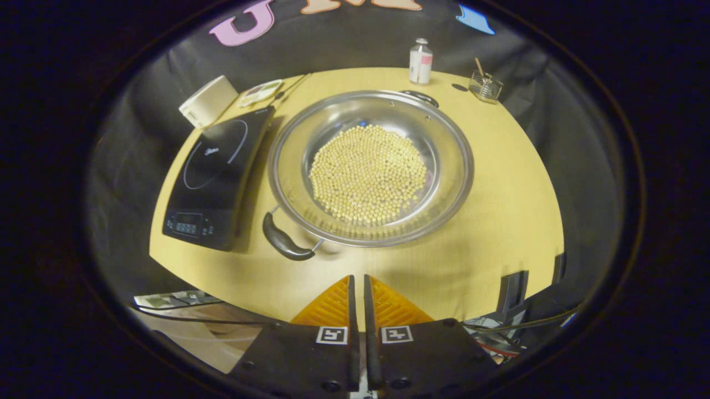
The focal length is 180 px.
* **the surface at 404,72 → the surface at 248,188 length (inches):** 24.2
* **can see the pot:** yes
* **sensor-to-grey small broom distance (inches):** not found
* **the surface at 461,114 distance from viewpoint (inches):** 12.7
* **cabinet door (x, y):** no cabinet door in this image
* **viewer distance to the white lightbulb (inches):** not in the image
